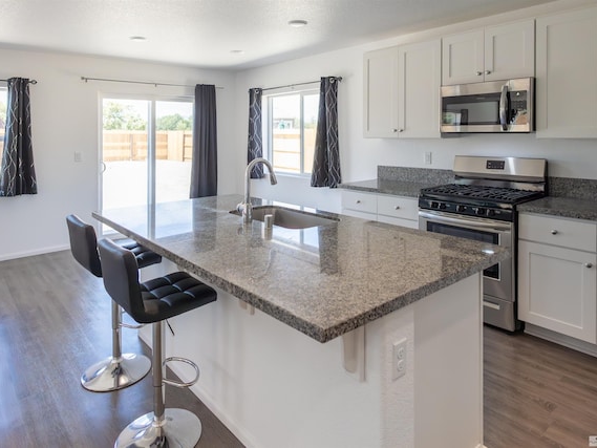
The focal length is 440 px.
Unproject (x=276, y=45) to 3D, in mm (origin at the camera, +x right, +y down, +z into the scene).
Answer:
(-237, -1912, 4749)

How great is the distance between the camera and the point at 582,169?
128 inches

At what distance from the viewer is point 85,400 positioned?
238 cm

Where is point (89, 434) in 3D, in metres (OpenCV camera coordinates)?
(-0.99, 1.00, 2.10)

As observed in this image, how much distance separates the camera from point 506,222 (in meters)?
3.03

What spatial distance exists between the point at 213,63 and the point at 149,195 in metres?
2.00

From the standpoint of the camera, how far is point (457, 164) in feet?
12.9

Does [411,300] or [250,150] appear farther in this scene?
[250,150]

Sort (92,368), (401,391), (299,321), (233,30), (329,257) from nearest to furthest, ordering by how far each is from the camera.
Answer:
(299,321)
(401,391)
(329,257)
(92,368)
(233,30)

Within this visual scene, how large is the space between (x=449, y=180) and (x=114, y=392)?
126 inches

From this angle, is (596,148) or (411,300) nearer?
(411,300)

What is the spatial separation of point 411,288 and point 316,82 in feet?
14.5

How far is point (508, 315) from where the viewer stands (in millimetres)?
3118

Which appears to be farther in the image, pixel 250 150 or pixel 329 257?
pixel 250 150

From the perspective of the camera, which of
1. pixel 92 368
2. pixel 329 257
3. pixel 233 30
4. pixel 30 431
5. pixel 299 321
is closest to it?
pixel 299 321

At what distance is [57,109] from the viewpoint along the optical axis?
530 cm

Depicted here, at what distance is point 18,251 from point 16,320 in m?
2.20

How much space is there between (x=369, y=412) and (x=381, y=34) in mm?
3813

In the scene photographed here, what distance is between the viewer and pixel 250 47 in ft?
16.0

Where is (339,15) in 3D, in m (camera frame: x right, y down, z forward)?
(0.34, -1.71, 3.63)

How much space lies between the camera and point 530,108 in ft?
10.4

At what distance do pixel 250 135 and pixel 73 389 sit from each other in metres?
4.35

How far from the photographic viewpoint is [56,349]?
9.64 feet
